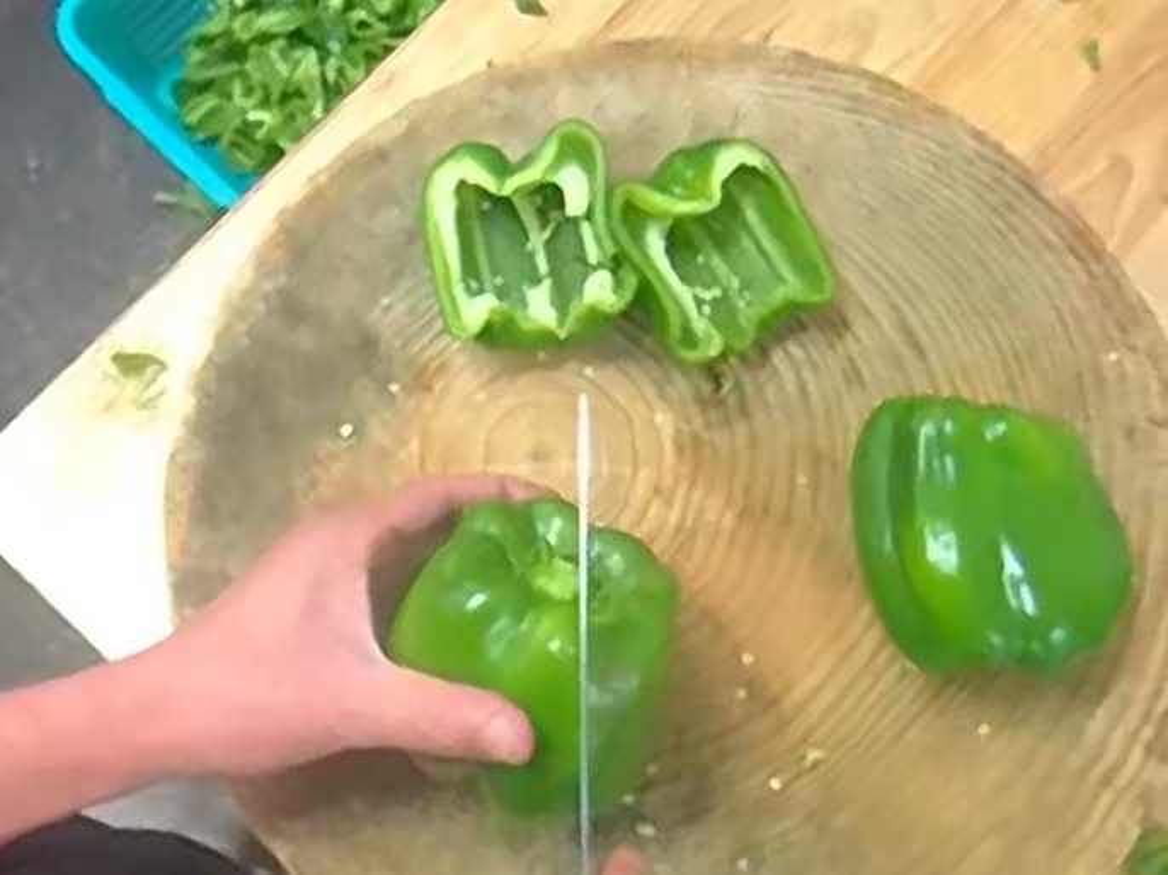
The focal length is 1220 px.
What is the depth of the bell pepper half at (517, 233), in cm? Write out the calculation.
Edge pixels: (486, 143), (533, 346)
True size ≈ 8.5 cm
Size in pixels = √((533 - 486)² + (346 - 143)²) = 208 px
Distance = focal length · true size / size in pixels = 1220 · 8.5 / 208 = 49.9 cm
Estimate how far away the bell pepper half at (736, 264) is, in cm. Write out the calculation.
Edge pixels: (666, 156), (759, 334)
True size ≈ 8.2 cm
Size in pixels = √((759 - 666)² + (334 - 156)²) = 201 px
Distance = focal length · true size / size in pixels = 1220 · 8.2 / 201 = 49.8 cm
